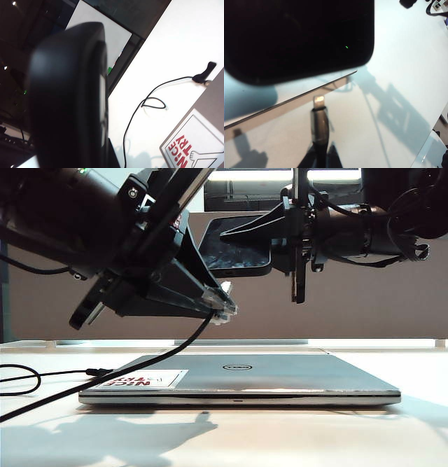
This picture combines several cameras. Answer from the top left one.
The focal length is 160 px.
Tell the distance of the fingers tips to the black plug at pixel [206, 71]. Give it in m. Reply in plain English.

The gap from the gripper tips to the black plug at pixel [206, 71] is around 0.280 m.

